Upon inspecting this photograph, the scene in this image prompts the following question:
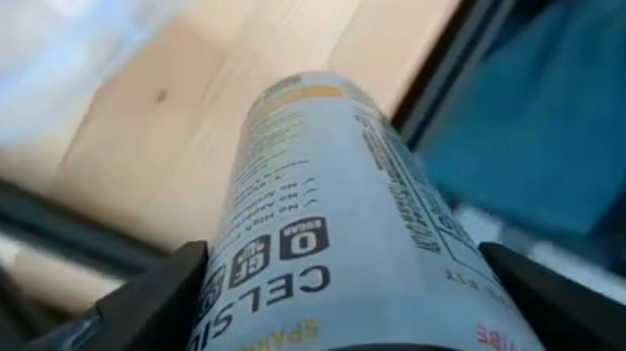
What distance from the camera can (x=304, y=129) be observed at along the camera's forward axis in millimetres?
120

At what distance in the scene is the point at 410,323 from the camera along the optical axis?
64mm

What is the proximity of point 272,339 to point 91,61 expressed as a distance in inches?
8.47

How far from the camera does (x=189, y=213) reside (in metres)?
0.274

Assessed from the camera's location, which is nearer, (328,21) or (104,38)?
(104,38)

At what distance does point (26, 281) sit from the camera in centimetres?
26.0

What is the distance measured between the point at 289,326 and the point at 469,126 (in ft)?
0.885

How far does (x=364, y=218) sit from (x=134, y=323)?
0.038m

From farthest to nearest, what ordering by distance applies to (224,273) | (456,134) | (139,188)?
(456,134) > (139,188) > (224,273)

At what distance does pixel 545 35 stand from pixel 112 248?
274mm

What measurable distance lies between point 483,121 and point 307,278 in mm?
268

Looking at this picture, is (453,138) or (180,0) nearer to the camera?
(180,0)

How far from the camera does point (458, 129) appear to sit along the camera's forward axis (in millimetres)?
311

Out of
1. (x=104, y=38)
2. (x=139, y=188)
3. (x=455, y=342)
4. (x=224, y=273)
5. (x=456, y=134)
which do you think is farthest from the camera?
(x=456, y=134)

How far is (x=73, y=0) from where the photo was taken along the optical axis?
229 mm

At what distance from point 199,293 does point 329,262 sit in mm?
27

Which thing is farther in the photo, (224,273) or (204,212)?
(204,212)

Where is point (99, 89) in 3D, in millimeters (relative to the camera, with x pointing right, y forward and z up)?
(-104, 243, 42)

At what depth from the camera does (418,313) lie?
0.065m

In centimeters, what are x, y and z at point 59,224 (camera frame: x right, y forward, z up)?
(-12.4, 24.2, -2.4)

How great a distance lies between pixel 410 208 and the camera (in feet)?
0.299

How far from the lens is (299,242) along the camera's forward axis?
3.12 inches

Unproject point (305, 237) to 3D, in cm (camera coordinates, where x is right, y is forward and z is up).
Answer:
(-0.1, 8.0, -1.0)
